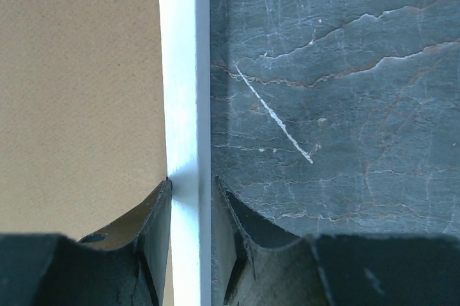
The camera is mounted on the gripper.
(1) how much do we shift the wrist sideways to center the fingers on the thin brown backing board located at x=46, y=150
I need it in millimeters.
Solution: Left 101mm
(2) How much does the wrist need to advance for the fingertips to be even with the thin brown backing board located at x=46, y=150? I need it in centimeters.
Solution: 4.0cm
